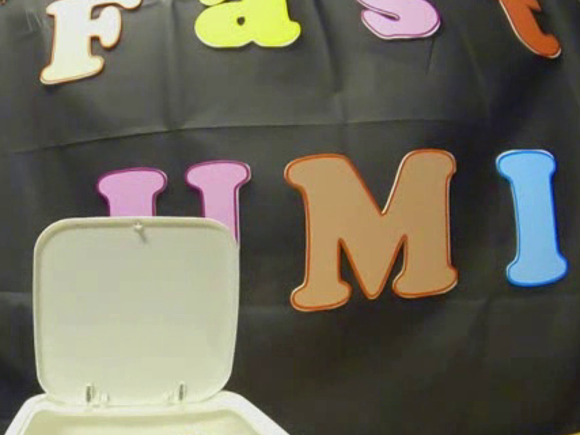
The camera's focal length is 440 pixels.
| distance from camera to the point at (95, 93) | 81.6 cm |
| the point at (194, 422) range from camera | 35.1 cm |
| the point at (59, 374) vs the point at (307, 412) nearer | the point at (59, 374) |
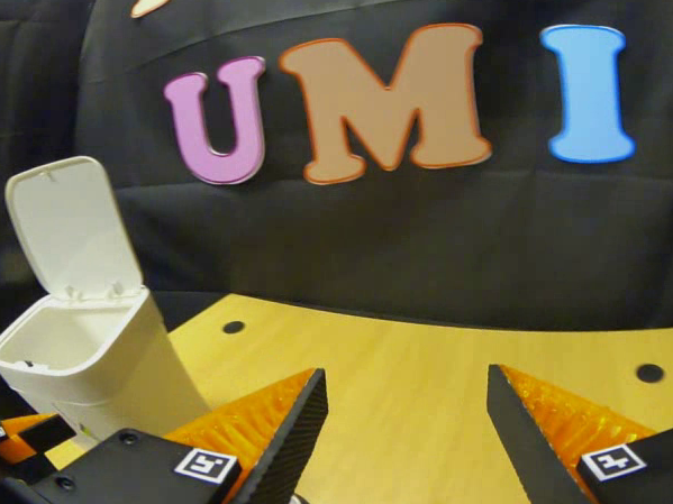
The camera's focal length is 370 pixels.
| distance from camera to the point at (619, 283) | 59.7 cm |
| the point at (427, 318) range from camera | 77.8 cm |
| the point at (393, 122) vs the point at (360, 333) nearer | the point at (393, 122) |
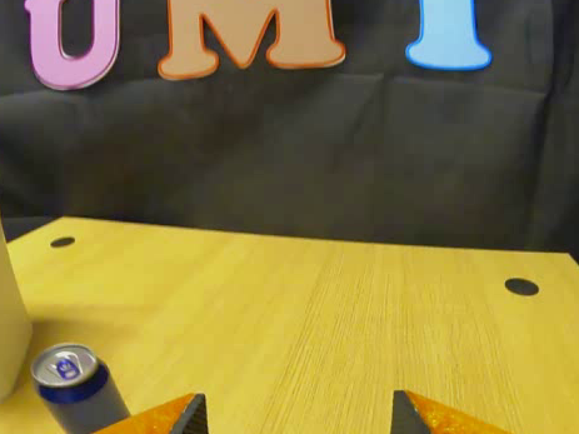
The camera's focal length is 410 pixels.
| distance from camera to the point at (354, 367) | 38.5 cm |
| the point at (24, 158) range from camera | 81.3 cm |
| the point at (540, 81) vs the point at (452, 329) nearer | the point at (452, 329) |
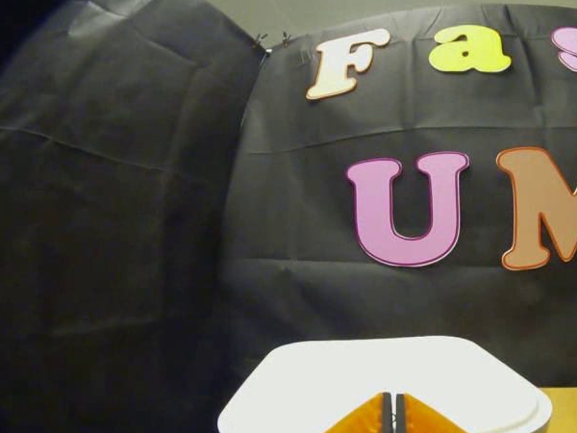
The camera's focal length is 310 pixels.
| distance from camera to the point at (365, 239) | 69.7 cm |
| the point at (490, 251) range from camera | 51.8 cm |
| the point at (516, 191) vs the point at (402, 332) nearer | the point at (516, 191) |
